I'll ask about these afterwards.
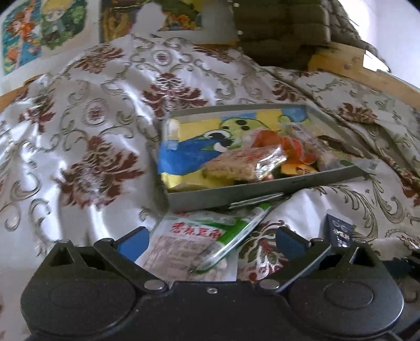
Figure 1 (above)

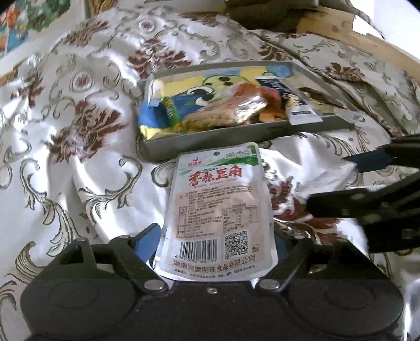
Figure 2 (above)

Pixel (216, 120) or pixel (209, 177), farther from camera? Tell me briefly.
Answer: Pixel (216, 120), by depth.
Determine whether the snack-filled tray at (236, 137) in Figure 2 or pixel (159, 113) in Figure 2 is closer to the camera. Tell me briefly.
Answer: I'd say the snack-filled tray at (236, 137) in Figure 2.
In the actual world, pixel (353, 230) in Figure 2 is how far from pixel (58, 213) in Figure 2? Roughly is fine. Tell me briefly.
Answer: Straight line: 28 cm.
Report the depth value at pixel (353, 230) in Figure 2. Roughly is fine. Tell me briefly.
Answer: 16 cm.
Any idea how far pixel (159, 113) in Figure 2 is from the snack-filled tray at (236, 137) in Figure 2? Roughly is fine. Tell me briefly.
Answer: Estimated: 13 cm.
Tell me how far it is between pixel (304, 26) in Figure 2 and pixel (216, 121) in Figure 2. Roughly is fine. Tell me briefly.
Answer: I get 65 cm.
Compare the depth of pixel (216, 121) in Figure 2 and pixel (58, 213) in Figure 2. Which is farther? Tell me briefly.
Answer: The farther one is pixel (216, 121) in Figure 2.
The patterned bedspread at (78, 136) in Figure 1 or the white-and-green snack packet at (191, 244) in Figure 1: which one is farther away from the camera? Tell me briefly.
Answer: The patterned bedspread, I'd say.
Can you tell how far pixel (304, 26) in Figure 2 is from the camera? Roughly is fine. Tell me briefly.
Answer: Estimated at 49 cm.
